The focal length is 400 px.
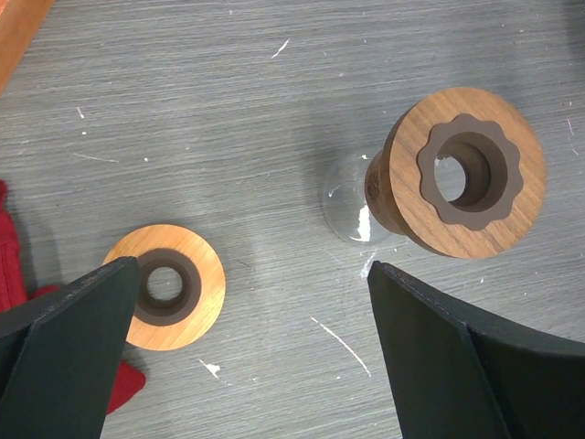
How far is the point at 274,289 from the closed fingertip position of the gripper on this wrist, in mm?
207

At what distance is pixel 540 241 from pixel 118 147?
1.367ft

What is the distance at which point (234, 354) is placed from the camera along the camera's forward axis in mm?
339

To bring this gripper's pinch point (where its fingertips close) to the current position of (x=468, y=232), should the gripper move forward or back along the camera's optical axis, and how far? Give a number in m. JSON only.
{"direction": "forward", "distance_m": 0.084}

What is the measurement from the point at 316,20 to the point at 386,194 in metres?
0.228

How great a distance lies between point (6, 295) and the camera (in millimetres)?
257

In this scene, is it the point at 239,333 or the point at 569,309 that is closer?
the point at 239,333

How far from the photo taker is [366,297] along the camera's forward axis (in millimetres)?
371

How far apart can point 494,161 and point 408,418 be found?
0.181 m

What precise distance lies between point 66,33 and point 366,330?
0.373 metres

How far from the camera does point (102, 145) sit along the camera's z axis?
32.2 cm

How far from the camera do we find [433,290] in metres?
0.114

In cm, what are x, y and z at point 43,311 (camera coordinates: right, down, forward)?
(-5.7, 2.1, 8.6)

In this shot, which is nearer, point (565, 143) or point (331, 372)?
point (331, 372)

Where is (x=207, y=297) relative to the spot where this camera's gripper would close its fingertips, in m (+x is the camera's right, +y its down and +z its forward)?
(-0.053, 0.044, 0.164)

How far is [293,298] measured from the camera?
0.355 meters

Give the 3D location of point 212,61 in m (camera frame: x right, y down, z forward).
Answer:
(-0.072, -0.141, 0.349)

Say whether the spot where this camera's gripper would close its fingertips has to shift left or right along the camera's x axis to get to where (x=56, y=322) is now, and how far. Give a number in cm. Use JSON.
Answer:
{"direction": "left", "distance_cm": 3.8}

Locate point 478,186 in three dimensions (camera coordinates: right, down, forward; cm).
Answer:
(11.4, -2.0, 25.3)

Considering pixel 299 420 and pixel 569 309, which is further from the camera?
pixel 569 309

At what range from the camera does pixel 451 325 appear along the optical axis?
9.0 cm

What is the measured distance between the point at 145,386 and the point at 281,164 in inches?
8.85

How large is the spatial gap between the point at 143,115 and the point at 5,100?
112 millimetres

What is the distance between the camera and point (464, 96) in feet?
0.779

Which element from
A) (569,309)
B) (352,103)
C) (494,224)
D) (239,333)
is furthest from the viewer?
(569,309)

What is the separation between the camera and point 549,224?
16.62 inches

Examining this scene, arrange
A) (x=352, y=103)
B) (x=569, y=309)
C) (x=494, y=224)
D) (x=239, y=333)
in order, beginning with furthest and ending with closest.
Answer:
(x=569, y=309)
(x=352, y=103)
(x=239, y=333)
(x=494, y=224)
